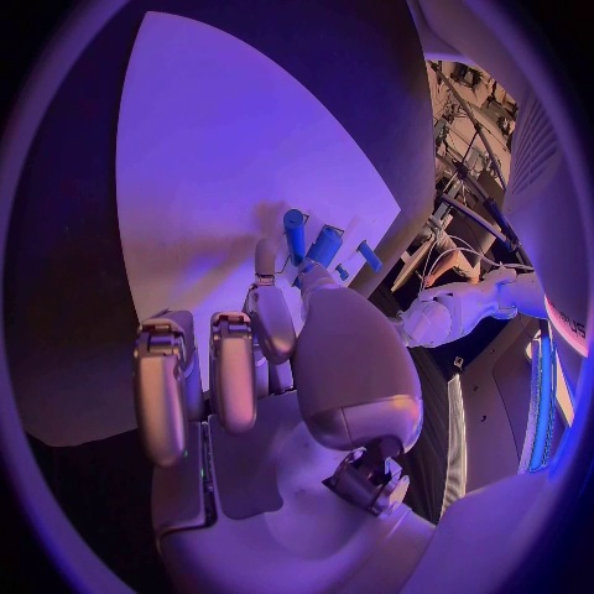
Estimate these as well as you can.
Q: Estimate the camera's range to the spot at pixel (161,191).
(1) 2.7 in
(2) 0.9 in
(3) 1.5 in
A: (1)
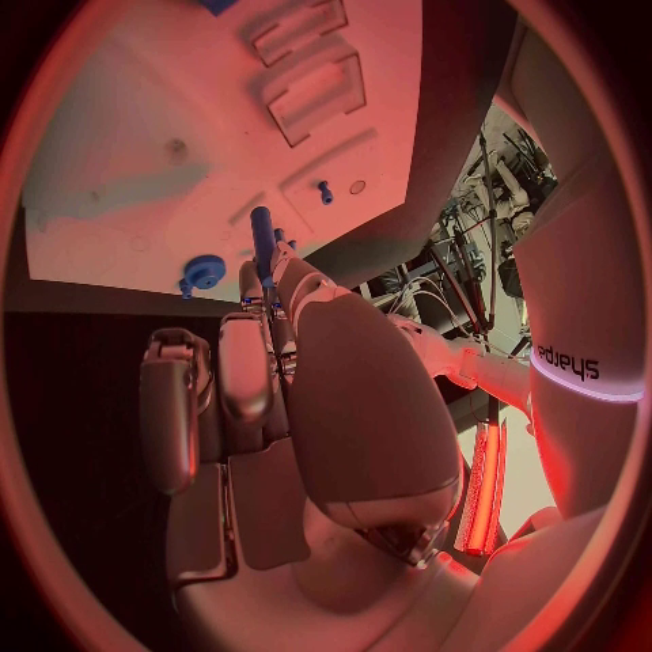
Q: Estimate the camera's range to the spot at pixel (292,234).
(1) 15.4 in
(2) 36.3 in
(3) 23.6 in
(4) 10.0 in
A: (4)
